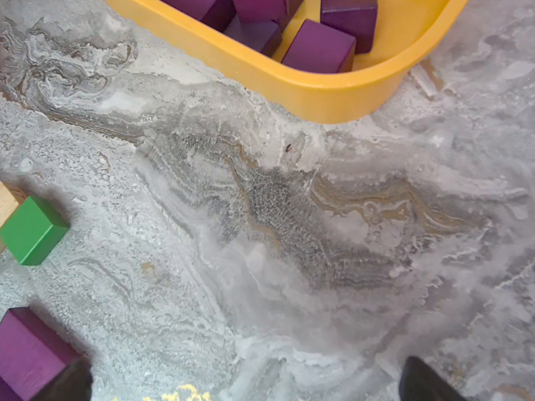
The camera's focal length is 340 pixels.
Relative to the purple cube at x=350, y=0, is a leftward gripper move in the camera view a move away from or toward it?
A. away from
B. toward
-> A
Of the two upright gridlines in a rule-of-thirds overlay, which one, left or right, is closer to the purple cube at x=350, y=0?
A. left
B. right
-> B
